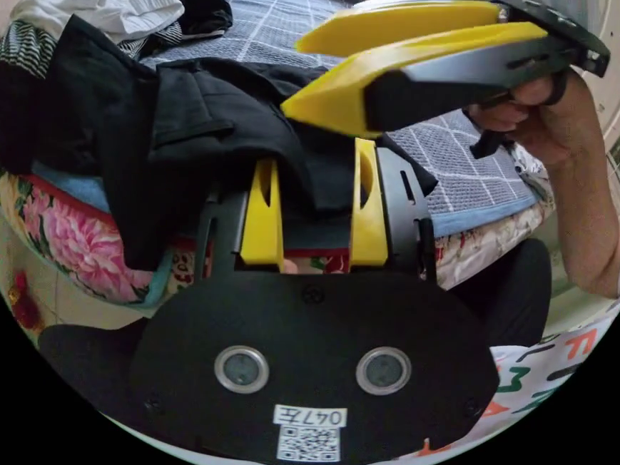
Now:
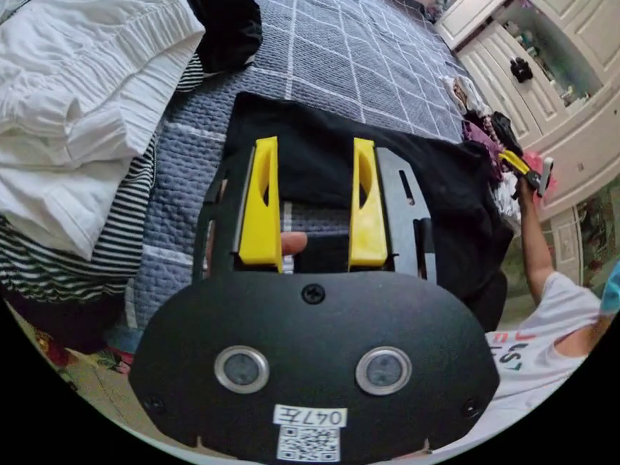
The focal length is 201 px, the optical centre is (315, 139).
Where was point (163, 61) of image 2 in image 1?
[153, 15]
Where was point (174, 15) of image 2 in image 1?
out of view
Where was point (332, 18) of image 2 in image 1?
[304, 19]
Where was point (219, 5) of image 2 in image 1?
[198, 1]
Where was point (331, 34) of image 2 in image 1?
[299, 27]
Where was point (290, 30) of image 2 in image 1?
[259, 22]
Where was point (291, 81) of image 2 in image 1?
[250, 42]
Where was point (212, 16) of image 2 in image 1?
[192, 7]
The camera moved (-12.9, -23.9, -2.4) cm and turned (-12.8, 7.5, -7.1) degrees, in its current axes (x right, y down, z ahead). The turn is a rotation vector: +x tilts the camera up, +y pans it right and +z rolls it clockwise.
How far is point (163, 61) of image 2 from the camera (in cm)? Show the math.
Match in image 1: (153, 15)
Lens distortion: too large to triangulate
Depth ≈ 18.5 cm
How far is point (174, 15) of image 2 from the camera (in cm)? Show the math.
Match in image 1: out of view, so can't triangulate
Depth ≈ 18.3 cm
